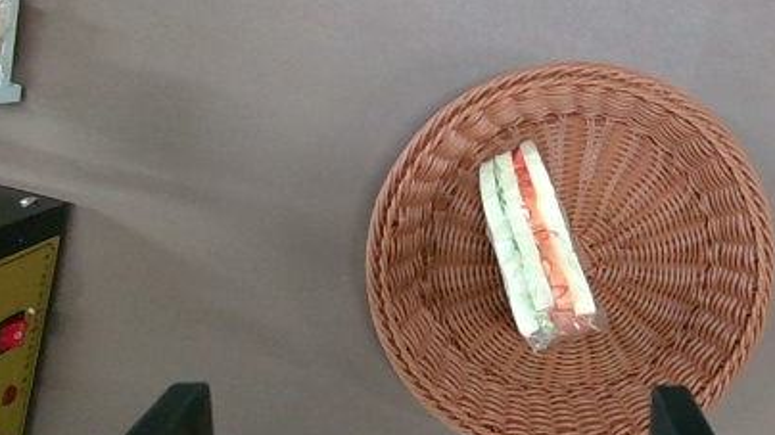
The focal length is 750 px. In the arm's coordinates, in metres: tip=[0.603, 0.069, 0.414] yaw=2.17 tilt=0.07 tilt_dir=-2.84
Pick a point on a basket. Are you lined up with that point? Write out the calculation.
Basket: at (680, 320)
Going straight down, the gripper lands at: (462, 175)
Gap right in the image ≈ 0.167 m
Gap up in the image ≈ -0.116 m
Image right, in the arm's axes = (cos(yaw), sin(yaw)) = (cos(2.17), sin(2.17)) = (-0.564, 0.826)
Image up, in the arm's axes = (-sin(yaw), cos(yaw)) = (-0.826, -0.564)
Move = gap right × image right + gap up × image up = 0.167 × (-0.564, 0.826) + (-0.116) × (-0.826, -0.564) = (0.002, 0.203) m
New position = tip + move = (0.603, 0.069) + (0.002, 0.203) = (0.605, 0.272) m
Distance to move = √(0.002² + 0.203²) = 0.203 m
Lined up (within 0.02 m)? 0.203 ≥ 0.02, so no
